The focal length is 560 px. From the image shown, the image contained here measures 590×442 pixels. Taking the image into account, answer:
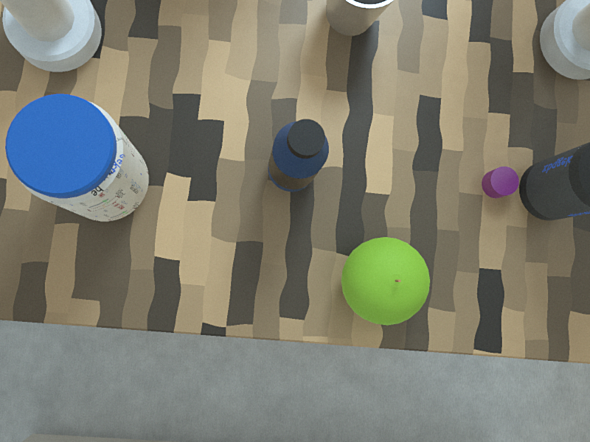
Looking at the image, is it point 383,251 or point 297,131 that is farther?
point 383,251

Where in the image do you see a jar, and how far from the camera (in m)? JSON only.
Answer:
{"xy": [76, 158], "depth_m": 0.406}

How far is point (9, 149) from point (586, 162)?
0.468 metres

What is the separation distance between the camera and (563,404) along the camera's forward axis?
1302mm

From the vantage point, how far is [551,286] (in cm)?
59.0

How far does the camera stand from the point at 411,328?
1.870 feet

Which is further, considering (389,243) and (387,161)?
(387,161)

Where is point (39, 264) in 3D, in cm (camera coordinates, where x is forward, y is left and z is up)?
(53.9, 24.7, -4.2)

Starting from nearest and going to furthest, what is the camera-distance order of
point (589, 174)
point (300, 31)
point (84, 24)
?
1. point (589, 174)
2. point (84, 24)
3. point (300, 31)

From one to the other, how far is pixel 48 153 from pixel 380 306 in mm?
299

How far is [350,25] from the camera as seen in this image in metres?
0.564

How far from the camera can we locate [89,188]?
0.410 m

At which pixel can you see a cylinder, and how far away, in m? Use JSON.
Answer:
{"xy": [500, 182], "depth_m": 0.573}

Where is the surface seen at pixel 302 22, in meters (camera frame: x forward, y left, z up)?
(0.592, -0.008, 0.211)

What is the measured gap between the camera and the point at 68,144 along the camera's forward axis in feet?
1.333

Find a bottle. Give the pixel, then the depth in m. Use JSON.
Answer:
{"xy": [298, 155], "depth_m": 0.453}

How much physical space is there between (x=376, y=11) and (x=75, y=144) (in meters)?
0.300

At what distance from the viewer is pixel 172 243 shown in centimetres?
55.4

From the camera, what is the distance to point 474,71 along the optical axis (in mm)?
606

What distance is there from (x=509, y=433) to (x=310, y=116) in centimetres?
103.5
